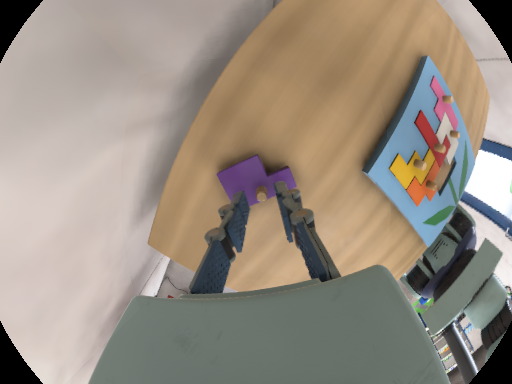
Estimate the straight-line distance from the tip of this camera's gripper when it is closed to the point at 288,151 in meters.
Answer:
0.078

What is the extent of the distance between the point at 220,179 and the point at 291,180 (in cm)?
8.5

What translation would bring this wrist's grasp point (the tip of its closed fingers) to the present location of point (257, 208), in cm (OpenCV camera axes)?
(-0.3, 0.9, 6.1)

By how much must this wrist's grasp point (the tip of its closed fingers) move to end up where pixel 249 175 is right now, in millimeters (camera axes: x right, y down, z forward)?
(-13, -32, 33)

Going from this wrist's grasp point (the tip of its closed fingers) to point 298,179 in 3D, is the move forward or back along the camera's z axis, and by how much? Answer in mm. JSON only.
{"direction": "forward", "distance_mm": 45}

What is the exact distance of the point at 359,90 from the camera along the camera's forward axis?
0.167 meters

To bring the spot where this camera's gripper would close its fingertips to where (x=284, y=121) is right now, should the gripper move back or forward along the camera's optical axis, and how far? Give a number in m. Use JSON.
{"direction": "forward", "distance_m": 0.019}

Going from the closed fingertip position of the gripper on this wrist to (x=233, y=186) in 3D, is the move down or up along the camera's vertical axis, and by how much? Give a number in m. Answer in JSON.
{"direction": "up", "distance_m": 0.020}

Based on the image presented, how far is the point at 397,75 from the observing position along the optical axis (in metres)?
0.150

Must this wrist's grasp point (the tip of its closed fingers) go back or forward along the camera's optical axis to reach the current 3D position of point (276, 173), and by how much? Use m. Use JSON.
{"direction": "forward", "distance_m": 0.031}

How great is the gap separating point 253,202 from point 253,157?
56mm

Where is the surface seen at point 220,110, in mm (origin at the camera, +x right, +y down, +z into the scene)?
(-42, -97, 186)

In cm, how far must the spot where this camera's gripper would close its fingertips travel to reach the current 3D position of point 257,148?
7.3

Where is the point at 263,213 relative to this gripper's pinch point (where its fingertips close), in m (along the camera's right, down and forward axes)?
(0.005, 0.016, 0.064)

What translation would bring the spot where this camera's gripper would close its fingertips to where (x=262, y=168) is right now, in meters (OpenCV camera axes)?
(0.002, -0.040, 0.029)

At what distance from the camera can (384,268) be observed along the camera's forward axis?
0.118 ft

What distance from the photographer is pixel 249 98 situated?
18.1 centimetres

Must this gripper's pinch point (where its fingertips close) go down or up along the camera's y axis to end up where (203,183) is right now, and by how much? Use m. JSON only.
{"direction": "up", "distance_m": 0.024}

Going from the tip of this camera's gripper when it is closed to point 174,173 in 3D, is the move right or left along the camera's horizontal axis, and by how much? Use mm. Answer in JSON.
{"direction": "left", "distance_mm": 116}
